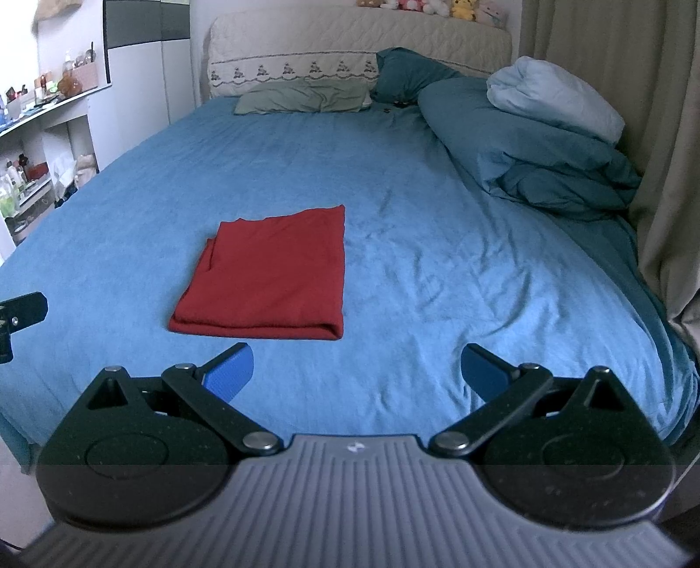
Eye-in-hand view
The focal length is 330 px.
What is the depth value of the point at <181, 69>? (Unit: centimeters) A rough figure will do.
145 cm
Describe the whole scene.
A bedroom is seen from a robot's camera, with black gripper parts along the bottom edge. A folded red cloth lies on a blue bed, with pillows and bunched bedding toward the padded headboard. Soft toys sit above the headboard, a cluttered shelf stands on the left and a beige curtain hangs on the right.
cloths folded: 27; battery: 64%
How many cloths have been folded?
27 cloths
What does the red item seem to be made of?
Soft fabric
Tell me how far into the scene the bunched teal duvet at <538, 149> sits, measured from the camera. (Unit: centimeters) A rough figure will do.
65 cm
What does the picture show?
A folded red cloth lies on a large bed with a blue cover, seen from above a robot gripper.
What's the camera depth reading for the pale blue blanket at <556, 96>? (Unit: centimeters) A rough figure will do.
62 cm
